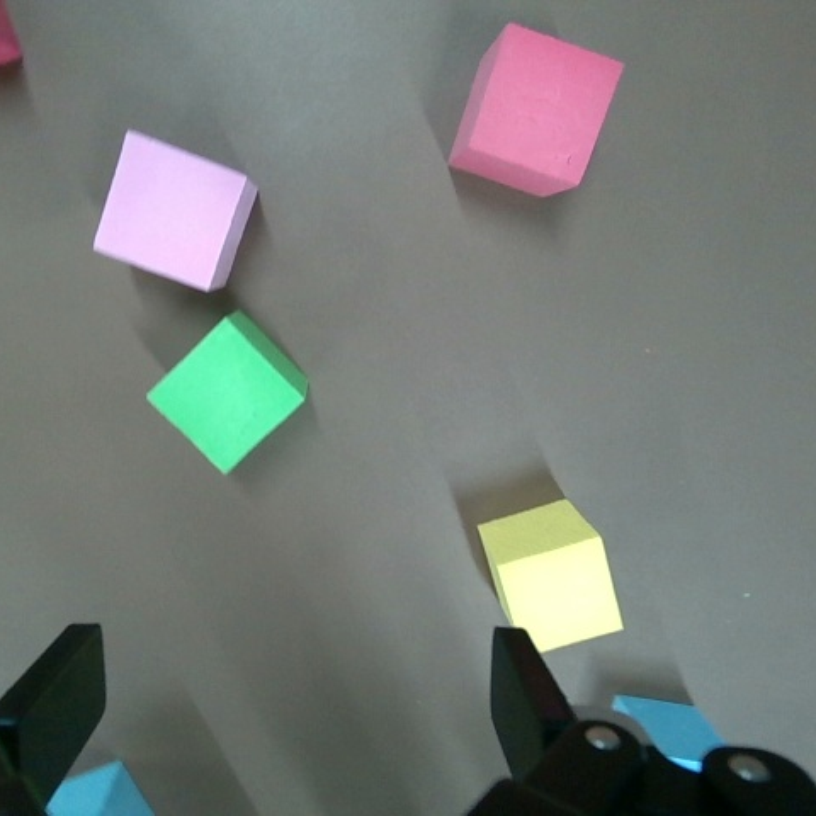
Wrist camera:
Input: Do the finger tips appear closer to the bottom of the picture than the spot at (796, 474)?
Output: Yes.
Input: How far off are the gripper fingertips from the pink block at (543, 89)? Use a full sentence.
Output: The straight-line distance between the gripper tips and the pink block at (543, 89) is 289 millimetres.
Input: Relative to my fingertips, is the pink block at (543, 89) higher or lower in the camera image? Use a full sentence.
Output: The pink block at (543, 89) is higher in the camera image.
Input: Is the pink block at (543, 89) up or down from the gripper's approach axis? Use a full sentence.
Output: For pointing at the pink block at (543, 89), the required vertical shift in the tool frame is up.
